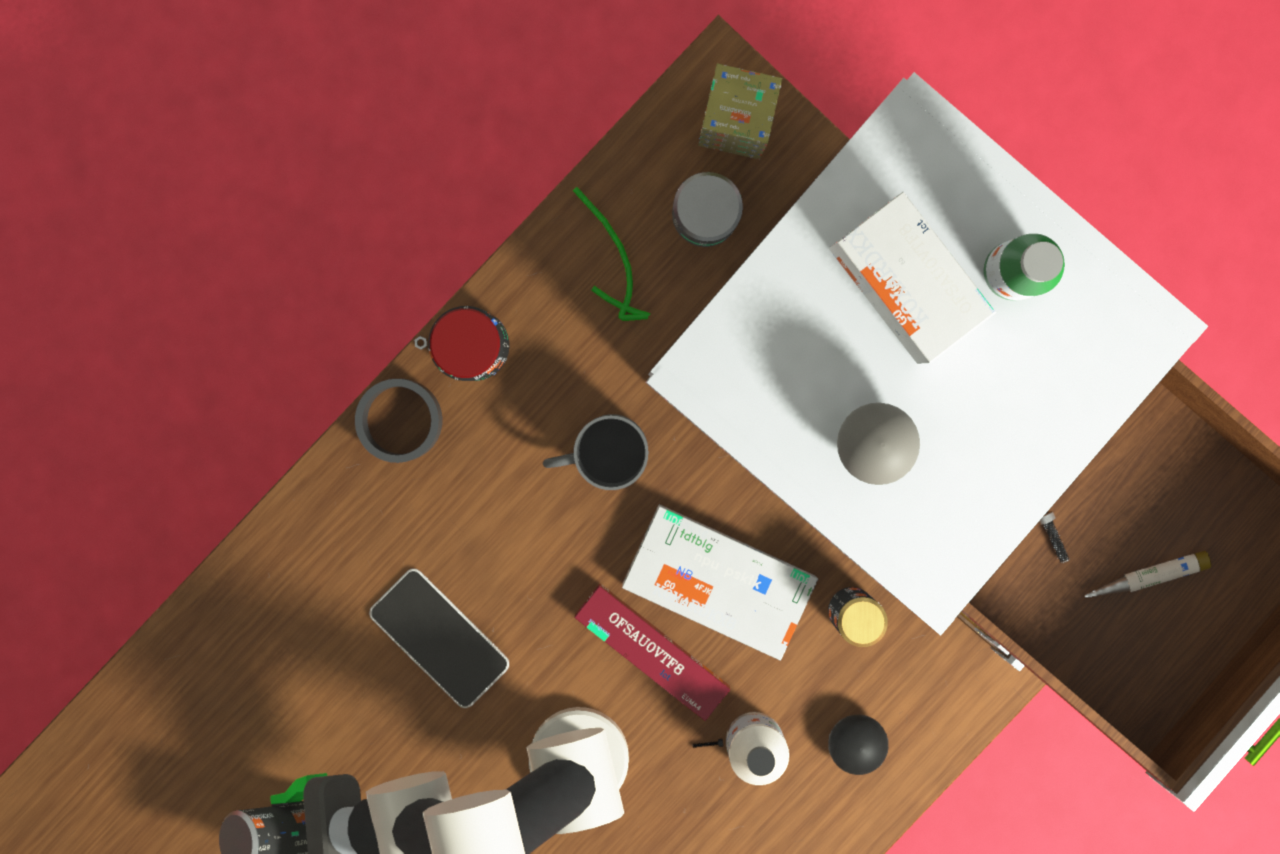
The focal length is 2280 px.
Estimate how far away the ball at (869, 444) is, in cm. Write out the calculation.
Actual size ~ 6.5 cm
Edge pixels: (837, 444), (919, 444)
Size in pixels = 919 - 837 = 82 px
Distance = focal length * actual size / size in pixels = 2280 * 6.5 / 82 = 180.7 cm
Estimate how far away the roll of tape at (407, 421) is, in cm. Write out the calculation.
Actual size ~ 9.8 cm
Edge pixels: (355, 421), (442, 421)
Size in pixels = 442 - 355 = 87 px
Distance = focal length * actual size / size in pixels = 2280 * 9.8 / 87 = 256.8 cm
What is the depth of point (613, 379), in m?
2.56
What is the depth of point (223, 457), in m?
3.18
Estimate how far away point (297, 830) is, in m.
2.47
